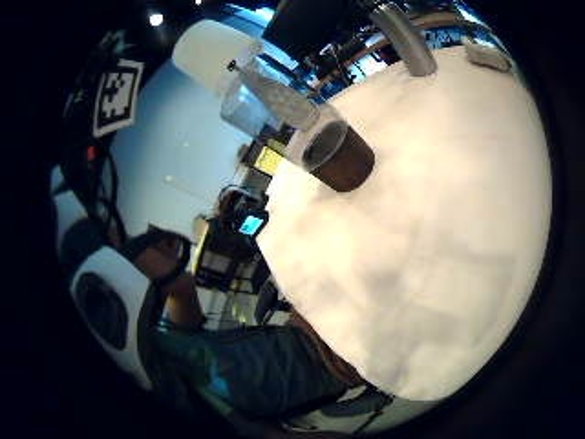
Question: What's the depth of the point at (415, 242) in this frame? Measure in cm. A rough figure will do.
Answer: 14 cm

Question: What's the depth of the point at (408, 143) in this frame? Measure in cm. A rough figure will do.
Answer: 18 cm

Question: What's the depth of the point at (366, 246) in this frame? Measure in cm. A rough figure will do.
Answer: 19 cm

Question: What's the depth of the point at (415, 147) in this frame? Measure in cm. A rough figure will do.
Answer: 17 cm

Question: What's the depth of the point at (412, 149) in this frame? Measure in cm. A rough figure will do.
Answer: 17 cm

